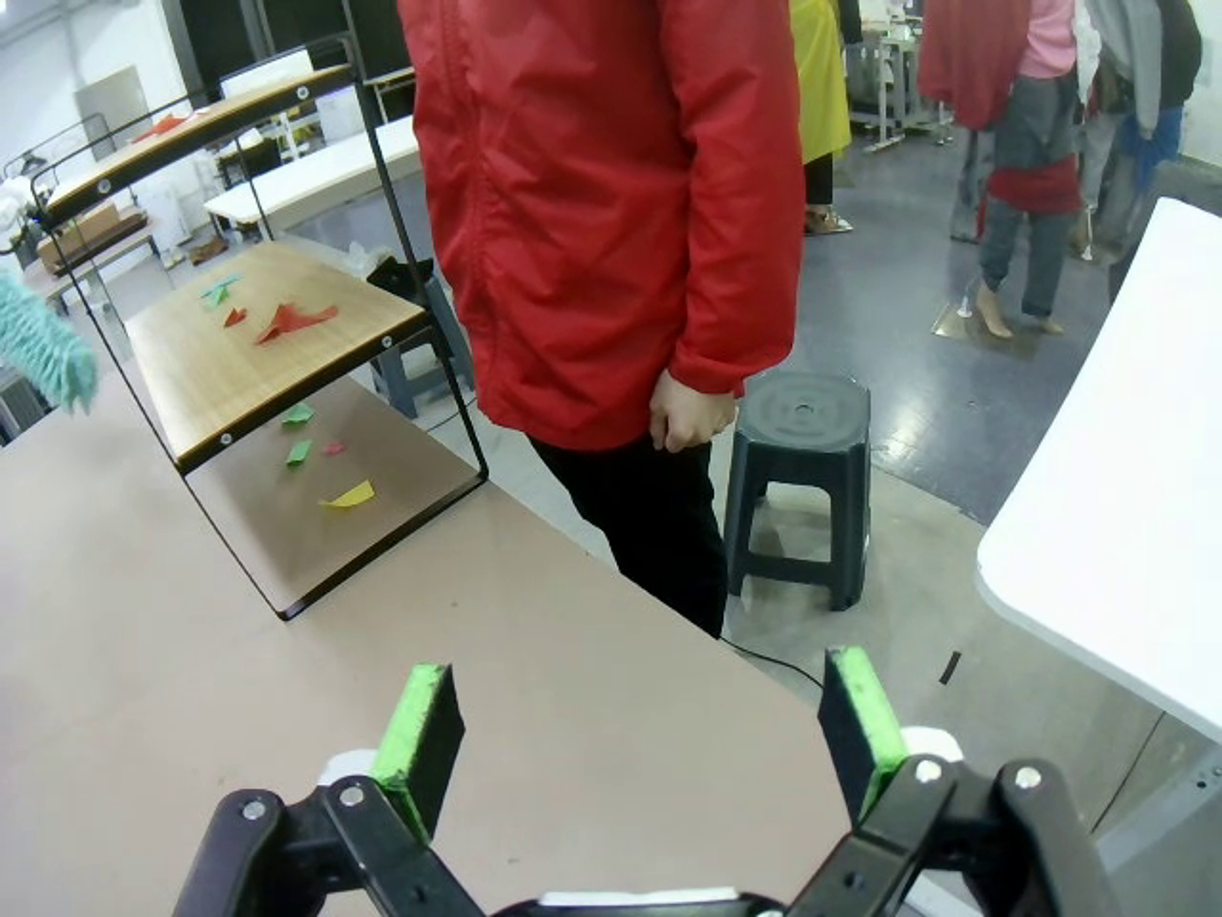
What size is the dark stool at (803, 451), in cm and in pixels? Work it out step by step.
Real span ~ 43.2 cm
Endpoints: (791, 581), (811, 376)
Span in the image = sqrt((811 - 791)**2 + (581 - 376)**2) = 206 px
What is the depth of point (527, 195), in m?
0.547
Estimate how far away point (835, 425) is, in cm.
127.6
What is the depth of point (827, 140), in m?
2.647
